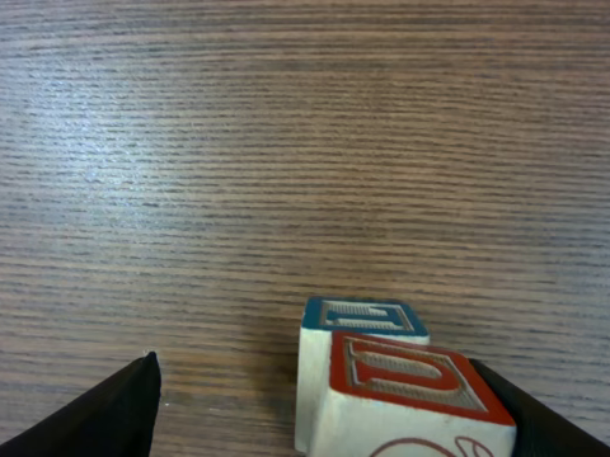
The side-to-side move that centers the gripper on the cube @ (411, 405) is 16 mm to the right.
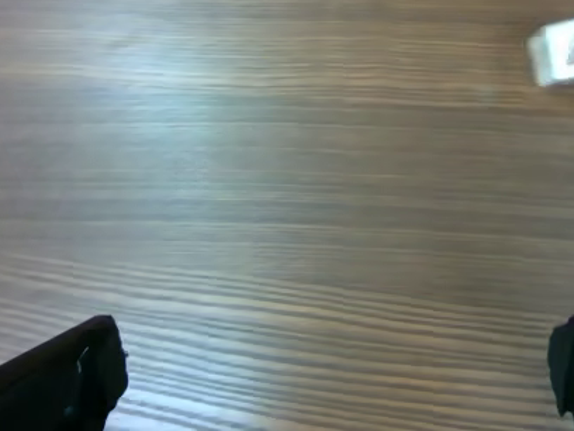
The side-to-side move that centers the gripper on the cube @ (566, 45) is 125 mm to the right.
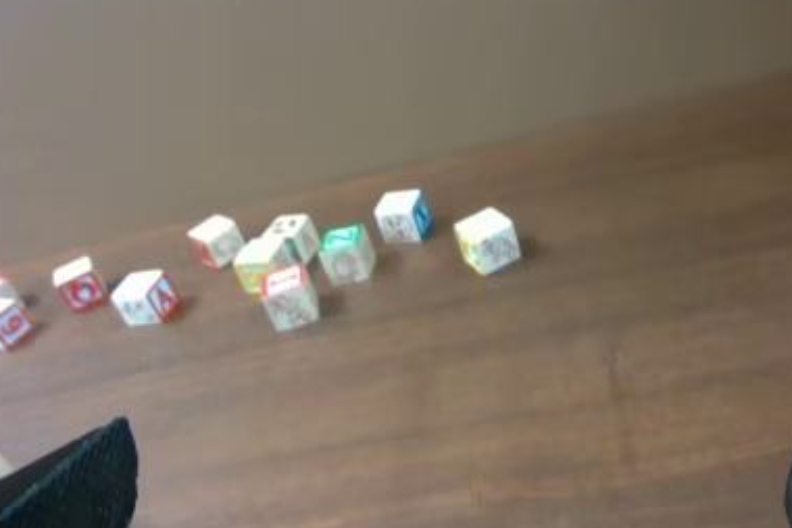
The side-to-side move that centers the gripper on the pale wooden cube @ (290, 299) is 116 mm to the left.
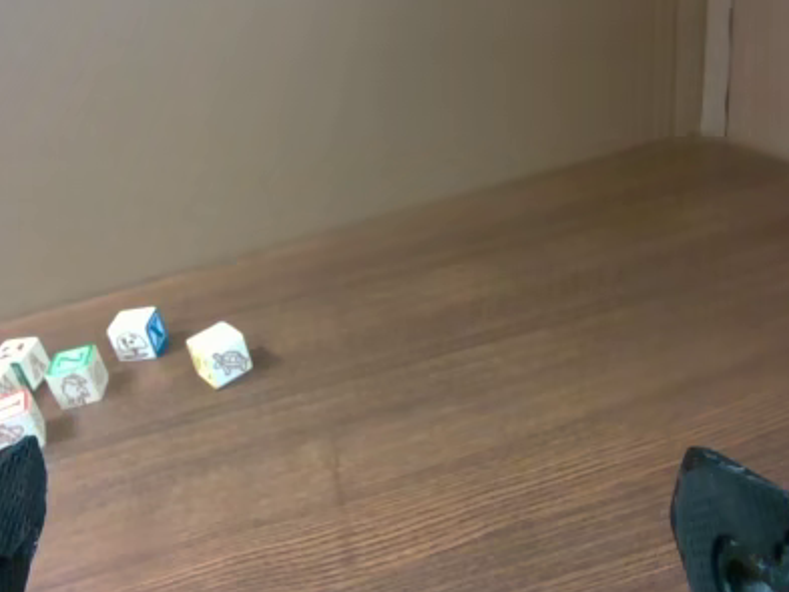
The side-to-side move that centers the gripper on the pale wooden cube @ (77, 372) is 197 mm to the left.
